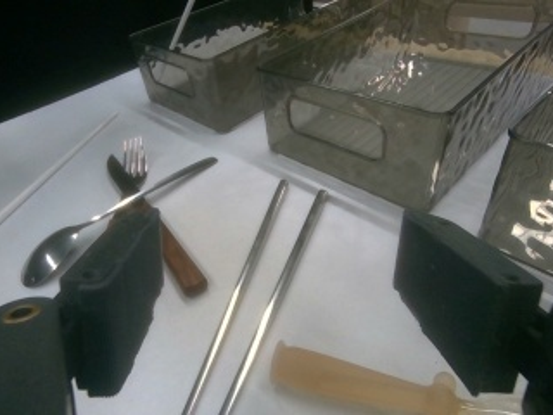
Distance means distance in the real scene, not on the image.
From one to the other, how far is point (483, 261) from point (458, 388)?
0.13 meters

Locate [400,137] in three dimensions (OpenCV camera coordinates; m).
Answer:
(0.075, -0.043, 0.237)

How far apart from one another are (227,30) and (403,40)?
22.4 cm

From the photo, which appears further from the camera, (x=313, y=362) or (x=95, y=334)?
(x=313, y=362)

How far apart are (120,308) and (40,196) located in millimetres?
320

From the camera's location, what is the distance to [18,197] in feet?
1.06

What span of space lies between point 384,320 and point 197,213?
0.15 meters

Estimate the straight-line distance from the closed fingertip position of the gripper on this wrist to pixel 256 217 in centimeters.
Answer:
16.8

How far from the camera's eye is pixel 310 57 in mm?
338

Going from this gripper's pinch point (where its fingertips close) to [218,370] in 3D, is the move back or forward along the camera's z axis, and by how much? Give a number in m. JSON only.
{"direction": "forward", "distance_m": 0.080}

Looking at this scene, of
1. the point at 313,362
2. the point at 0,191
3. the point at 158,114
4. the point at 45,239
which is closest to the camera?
the point at 313,362

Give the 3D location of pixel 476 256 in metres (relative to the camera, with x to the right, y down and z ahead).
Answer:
(0.040, 0.010, 0.079)

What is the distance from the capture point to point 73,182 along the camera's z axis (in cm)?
33.8

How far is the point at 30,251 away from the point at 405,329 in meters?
0.27

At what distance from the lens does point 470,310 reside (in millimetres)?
77

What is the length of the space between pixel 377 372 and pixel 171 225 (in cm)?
17.5

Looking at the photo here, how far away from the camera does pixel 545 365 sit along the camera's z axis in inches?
2.63

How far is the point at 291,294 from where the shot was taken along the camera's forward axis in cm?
22.6

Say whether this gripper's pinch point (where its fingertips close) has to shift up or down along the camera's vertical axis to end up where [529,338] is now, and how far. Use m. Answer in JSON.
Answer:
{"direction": "down", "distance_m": 0.017}

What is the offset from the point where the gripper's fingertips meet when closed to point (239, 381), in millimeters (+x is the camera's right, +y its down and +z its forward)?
(-18, 80, 74)

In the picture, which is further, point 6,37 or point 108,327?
point 6,37

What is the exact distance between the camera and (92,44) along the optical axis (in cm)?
98.8

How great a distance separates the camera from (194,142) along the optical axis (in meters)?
0.37

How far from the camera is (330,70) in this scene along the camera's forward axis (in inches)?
14.48

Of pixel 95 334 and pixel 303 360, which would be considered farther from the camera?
pixel 303 360

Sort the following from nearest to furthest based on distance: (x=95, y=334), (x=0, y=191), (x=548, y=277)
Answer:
(x=95, y=334) → (x=548, y=277) → (x=0, y=191)

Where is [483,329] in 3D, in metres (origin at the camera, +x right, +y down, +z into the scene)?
(0.039, 0.023, 0.074)
